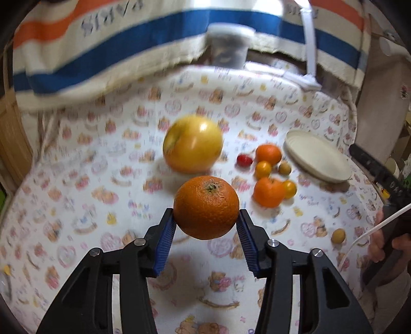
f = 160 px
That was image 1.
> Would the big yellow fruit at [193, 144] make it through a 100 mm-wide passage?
Yes
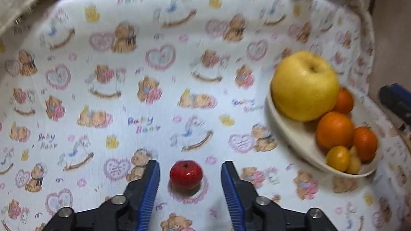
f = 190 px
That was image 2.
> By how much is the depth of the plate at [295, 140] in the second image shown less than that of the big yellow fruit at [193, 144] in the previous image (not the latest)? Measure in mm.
31 mm
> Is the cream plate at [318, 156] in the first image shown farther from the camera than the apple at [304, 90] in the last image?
Yes
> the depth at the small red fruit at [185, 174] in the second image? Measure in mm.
Roughly 145 mm
